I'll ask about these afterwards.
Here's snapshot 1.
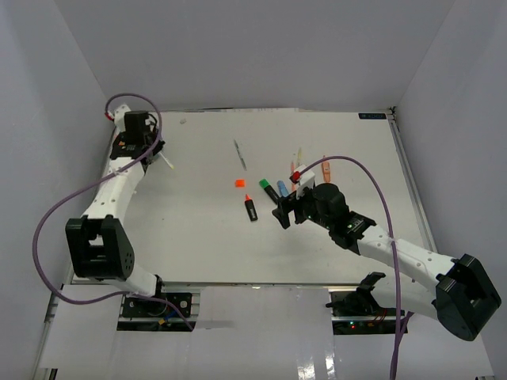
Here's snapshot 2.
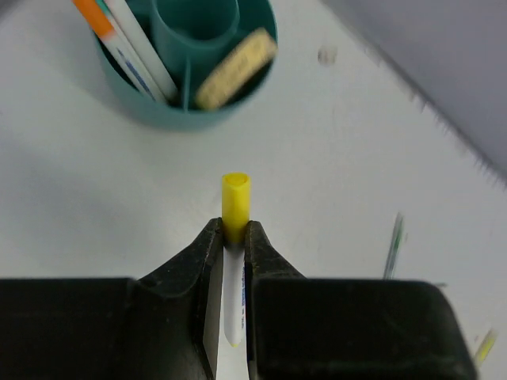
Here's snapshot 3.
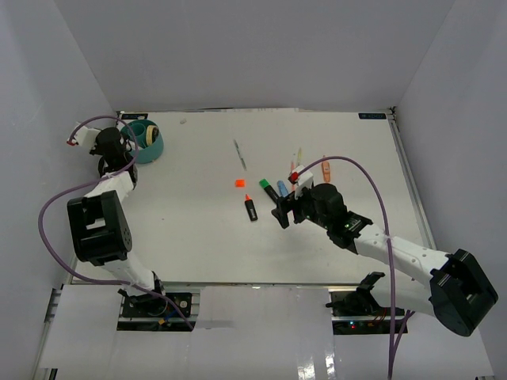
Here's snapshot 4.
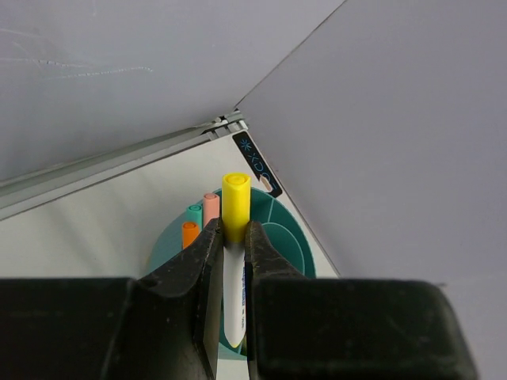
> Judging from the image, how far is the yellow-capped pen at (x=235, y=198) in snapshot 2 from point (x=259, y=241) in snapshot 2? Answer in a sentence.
It comes to 2.6 cm.
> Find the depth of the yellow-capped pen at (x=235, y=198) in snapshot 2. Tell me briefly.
Maybe 13.1 cm.
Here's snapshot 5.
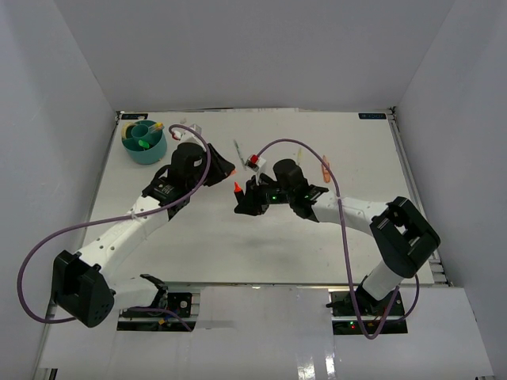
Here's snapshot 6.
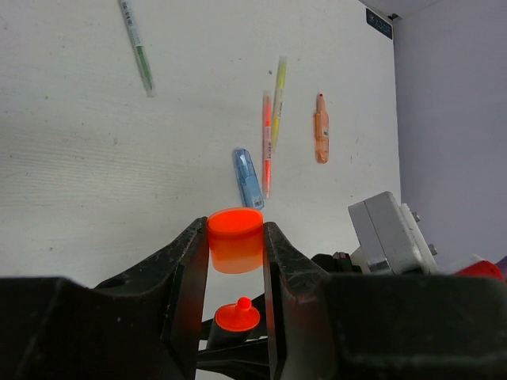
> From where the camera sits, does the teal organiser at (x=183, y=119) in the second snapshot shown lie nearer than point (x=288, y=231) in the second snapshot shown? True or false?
true
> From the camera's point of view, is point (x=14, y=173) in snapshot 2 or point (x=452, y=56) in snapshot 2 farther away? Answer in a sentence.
Point (x=452, y=56) in snapshot 2 is further away.
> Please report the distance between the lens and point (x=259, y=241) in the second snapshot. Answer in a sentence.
It's about 11.2 cm away.
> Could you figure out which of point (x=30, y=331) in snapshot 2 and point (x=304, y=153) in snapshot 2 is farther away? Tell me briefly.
Point (x=304, y=153) in snapshot 2, by depth.
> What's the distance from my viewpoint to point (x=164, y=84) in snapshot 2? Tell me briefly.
Looks like 26.3 cm.
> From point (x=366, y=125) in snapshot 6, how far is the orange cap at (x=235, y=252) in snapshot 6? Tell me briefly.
roughly 55.3 cm
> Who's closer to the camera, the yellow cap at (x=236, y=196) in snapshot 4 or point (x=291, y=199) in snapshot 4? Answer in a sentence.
The yellow cap at (x=236, y=196) in snapshot 4 is closer to the camera.
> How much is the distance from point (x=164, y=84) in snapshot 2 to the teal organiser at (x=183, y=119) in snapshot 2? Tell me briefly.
Roughly 3.5 cm.
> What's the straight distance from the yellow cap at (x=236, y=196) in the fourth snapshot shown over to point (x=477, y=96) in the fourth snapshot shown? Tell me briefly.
Approximately 31.1 cm.
